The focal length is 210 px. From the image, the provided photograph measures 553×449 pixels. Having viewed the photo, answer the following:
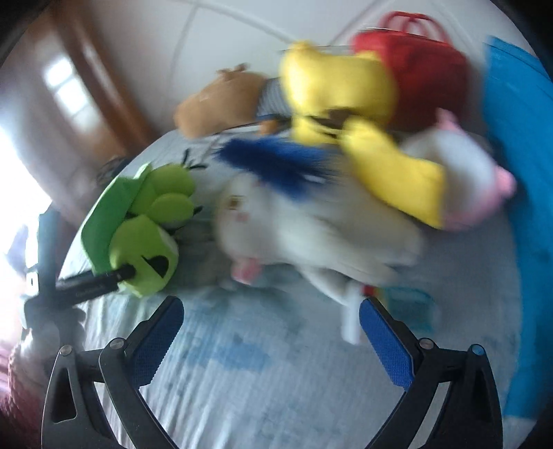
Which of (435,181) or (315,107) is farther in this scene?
(315,107)

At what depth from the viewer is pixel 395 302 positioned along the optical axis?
185 millimetres

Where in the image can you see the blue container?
[518, 145]

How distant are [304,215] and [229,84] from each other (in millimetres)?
397

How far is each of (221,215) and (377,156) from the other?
6.99 inches

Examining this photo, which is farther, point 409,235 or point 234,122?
point 234,122

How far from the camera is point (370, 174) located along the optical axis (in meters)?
0.184

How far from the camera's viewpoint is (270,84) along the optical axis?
0.393 meters

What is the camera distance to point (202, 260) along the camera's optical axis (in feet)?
1.053

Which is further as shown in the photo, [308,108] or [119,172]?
[119,172]

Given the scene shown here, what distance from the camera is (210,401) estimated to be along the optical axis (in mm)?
201

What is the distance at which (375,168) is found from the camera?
0.176 metres

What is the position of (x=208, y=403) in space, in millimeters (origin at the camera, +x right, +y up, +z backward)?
(-80, -211, -200)

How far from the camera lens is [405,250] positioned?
7.32 inches

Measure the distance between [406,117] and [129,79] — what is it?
99.2 centimetres

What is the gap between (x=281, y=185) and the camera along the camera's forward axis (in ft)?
0.683

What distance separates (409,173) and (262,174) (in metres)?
0.151

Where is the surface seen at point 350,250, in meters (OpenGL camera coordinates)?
(0.065, -0.012, -0.169)
